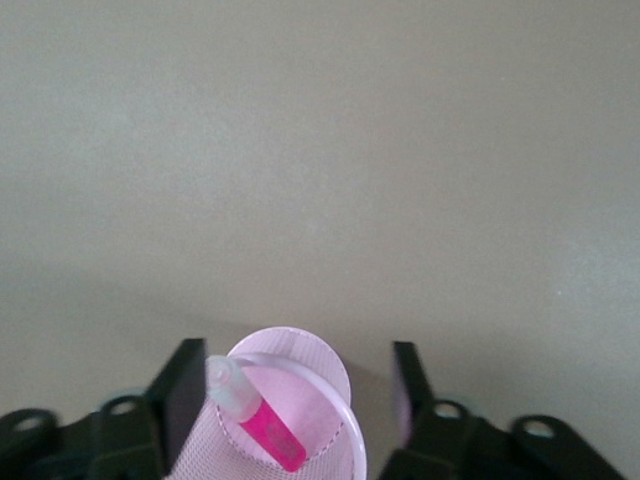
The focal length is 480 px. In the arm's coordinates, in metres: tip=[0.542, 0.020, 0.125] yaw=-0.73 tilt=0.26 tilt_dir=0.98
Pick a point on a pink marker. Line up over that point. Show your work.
Pink marker: pixel (229, 387)
Going straight down, the gripper lands at: (305, 368)
Error right in the image ≈ -0.028 m
Error up in the image ≈ -0.005 m
Image right, in the arm's axes = (cos(yaw), sin(yaw)) = (cos(-0.73), sin(-0.73)) = (0.745, -0.667)
Image up, in the arm's axes = (-sin(yaw), cos(yaw)) = (0.667, 0.745)
Move = error right × image right + error up × image up = -0.028 × (0.745, -0.667) + (-0.005) × (0.667, 0.745) = (-0.024, 0.015) m
Target = tip + move = (0.542, 0.020) + (-0.024, 0.015) = (0.518, 0.035) m
Length of the move = √((-0.024)² + 0.015²) = 0.028 m
Lined up to begin with (within 0.02 m)? 0.028 ≥ 0.02, so no
